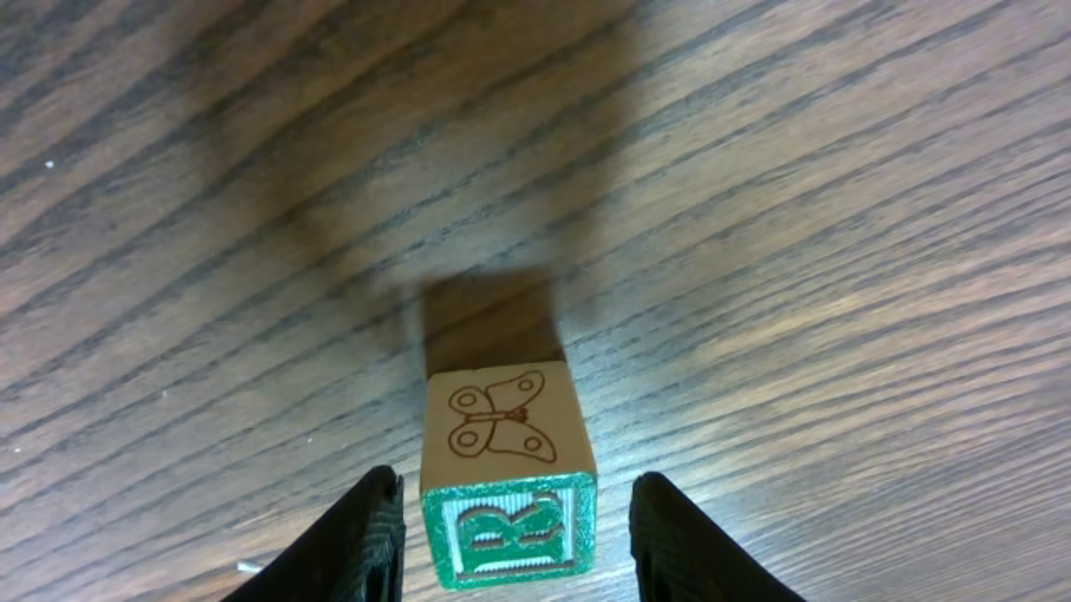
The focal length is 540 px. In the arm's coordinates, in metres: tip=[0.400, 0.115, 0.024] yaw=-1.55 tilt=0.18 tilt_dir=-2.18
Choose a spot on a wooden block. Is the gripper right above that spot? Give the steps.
Wooden block: pixel (507, 469)
Spot straight below the gripper: (529, 497)
Offset right in the image ≈ -0.003 m
Offset up in the image ≈ 0.008 m
Image right, in the arm's axes = (cos(yaw), sin(yaw)) = (cos(-1.55), sin(-1.55)) = (0.021, -1.000)
Image up, in the arm's axes = (-sin(yaw), cos(yaw)) = (1.000, 0.021)
Move = offset right × image right + offset up × image up = -0.003 × (0.021, -1.000) + 0.008 × (1.000, 0.021) = (0.008, 0.003) m
Goal = tip + move = (0.400, 0.115) + (0.008, 0.003) = (0.408, 0.118) m
Distance to move = √(0.008² + 0.003²) = 0.009 m
Lined up (within 0.02 m)? 0.009 < 0.02, so yes
